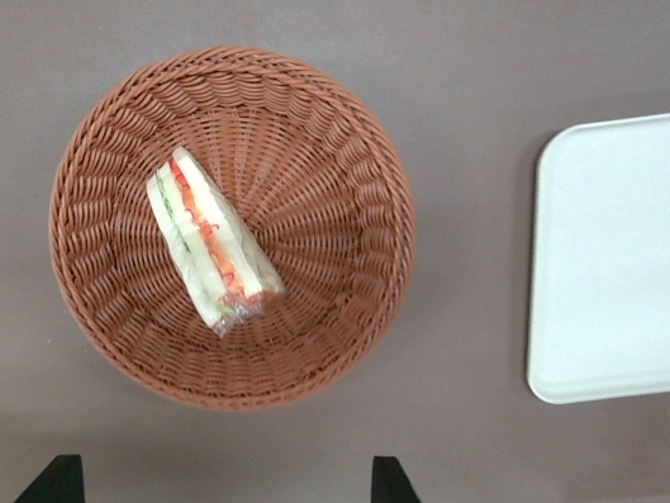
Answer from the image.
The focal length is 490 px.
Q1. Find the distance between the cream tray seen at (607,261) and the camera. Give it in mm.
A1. About 455 mm.

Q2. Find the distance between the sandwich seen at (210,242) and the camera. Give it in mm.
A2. About 349 mm.

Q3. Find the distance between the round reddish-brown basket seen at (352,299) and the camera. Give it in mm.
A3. About 440 mm.

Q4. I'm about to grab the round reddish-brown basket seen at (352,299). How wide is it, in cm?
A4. About 28.8 cm.

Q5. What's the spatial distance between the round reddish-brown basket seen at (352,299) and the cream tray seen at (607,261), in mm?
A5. About 244 mm.

